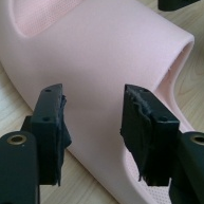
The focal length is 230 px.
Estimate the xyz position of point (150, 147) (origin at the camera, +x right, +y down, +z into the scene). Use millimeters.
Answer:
(16, 16, 82)

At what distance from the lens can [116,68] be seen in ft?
0.440

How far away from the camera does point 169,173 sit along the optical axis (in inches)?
3.35

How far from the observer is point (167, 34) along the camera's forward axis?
0.143 m

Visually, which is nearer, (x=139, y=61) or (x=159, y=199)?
(x=139, y=61)

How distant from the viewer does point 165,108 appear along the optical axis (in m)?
0.088

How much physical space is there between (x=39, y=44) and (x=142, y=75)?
6.4cm

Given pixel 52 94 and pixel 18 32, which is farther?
pixel 18 32

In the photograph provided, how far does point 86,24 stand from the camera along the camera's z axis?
141 mm

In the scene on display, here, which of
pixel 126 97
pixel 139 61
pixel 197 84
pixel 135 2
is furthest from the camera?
pixel 197 84

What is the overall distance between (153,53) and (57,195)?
0.367 feet

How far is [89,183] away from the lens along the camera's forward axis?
0.171 m

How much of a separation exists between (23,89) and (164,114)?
10.3 cm

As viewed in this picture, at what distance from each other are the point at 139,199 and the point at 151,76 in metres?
0.086

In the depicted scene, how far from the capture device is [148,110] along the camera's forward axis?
0.281 ft

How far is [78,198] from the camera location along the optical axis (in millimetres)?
164

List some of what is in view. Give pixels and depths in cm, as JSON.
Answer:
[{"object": "broad strap", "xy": [100, 48], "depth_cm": 13.6}]

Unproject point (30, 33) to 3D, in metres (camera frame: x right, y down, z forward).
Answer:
(-0.052, -0.050, 0.161)
